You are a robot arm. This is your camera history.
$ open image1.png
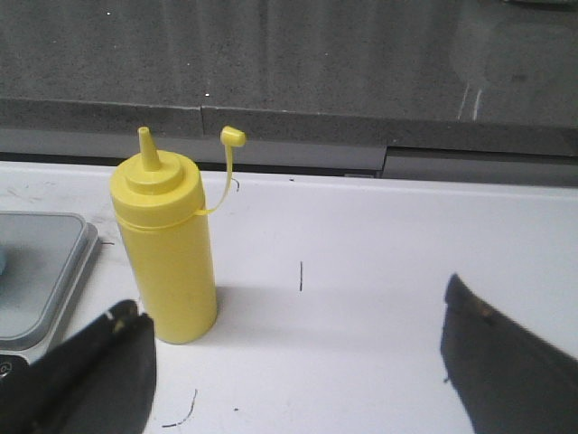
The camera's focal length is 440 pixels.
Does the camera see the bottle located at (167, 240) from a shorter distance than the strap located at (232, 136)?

no

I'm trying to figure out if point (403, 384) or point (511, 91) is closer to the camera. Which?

point (403, 384)

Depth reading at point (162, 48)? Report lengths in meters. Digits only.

0.627

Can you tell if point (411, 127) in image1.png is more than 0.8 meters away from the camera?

no

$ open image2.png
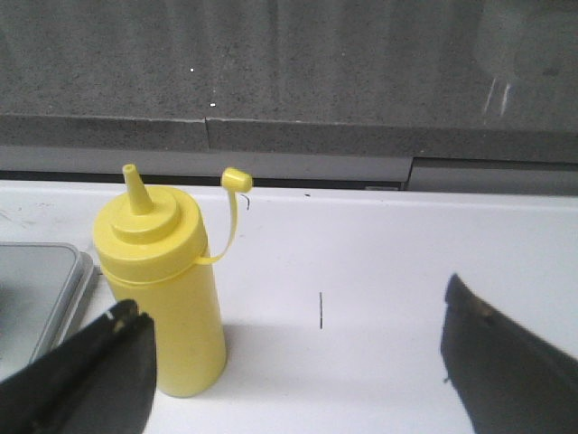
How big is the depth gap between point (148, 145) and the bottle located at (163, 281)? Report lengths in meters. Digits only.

0.232

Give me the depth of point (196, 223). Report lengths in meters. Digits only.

0.252

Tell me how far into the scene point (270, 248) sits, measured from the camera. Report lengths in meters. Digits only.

0.455

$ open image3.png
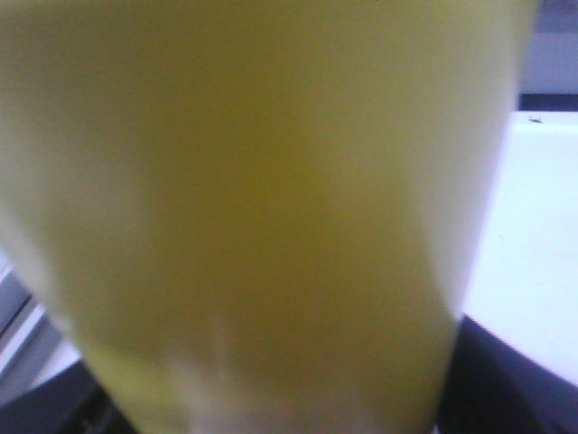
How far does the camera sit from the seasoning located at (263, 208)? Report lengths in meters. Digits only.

0.058

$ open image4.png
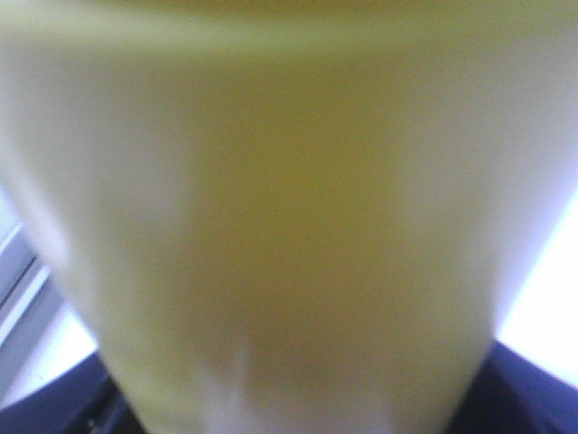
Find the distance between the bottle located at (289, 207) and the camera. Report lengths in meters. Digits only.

0.055

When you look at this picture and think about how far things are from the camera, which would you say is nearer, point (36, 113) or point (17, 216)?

point (36, 113)

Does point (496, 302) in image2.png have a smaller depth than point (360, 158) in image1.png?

yes

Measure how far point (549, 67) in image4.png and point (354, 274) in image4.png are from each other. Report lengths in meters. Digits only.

0.041

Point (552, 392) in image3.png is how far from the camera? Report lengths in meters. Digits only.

0.070

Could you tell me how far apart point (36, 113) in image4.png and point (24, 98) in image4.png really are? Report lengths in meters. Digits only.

0.003

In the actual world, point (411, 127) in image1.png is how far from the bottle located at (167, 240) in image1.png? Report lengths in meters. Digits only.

0.329

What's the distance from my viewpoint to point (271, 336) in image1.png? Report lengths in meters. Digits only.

0.400

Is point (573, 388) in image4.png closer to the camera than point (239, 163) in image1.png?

yes

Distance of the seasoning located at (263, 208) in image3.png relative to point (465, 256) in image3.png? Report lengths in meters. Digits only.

0.144

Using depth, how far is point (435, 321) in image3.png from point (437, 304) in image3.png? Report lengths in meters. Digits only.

0.010

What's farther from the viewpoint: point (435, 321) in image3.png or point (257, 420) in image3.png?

point (435, 321) in image3.png

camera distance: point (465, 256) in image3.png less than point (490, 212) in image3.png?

yes

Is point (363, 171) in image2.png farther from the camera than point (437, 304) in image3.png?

yes

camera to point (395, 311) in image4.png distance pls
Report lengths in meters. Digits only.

0.064

